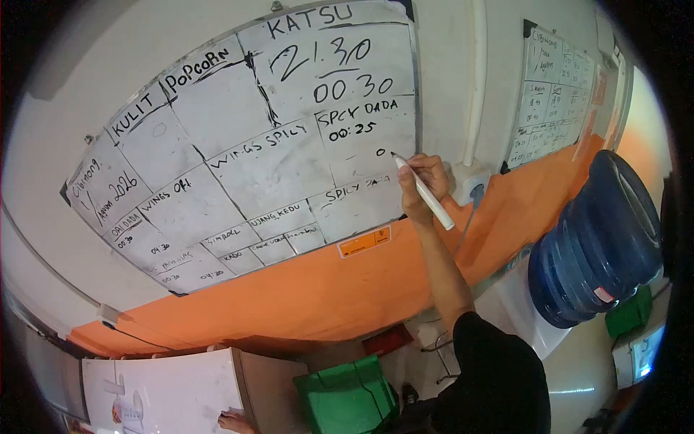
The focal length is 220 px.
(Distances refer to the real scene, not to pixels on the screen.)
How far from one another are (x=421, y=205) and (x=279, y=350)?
1.42 m

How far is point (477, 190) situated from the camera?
0.37 meters

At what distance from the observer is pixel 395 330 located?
132.5 cm

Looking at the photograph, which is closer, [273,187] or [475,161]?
[273,187]

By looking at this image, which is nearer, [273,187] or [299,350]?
[273,187]

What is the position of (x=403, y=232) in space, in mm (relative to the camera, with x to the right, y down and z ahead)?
(151, 14, 507)

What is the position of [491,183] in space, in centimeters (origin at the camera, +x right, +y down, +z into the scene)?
(40.4, -11.5, 48.1)

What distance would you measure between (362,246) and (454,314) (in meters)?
0.26

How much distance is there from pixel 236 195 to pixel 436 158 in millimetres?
288

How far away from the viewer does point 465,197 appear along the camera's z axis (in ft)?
1.27

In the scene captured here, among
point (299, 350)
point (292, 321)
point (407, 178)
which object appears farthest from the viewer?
point (299, 350)

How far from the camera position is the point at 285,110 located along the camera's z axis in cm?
22.9

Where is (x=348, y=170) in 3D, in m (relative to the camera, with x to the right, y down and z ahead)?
(0.014, -0.084, 0.322)

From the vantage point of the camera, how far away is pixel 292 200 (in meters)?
0.34

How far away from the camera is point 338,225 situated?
408 mm

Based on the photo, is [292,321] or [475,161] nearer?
[475,161]

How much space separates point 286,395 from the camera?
28.85 inches

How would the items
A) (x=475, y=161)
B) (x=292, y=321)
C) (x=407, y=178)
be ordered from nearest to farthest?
(x=407, y=178)
(x=475, y=161)
(x=292, y=321)

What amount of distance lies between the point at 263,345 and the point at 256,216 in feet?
4.02

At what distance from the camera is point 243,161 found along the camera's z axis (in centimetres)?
26.0

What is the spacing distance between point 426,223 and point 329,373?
0.80m

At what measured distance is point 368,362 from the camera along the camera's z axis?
797mm

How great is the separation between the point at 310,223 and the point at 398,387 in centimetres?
135.2
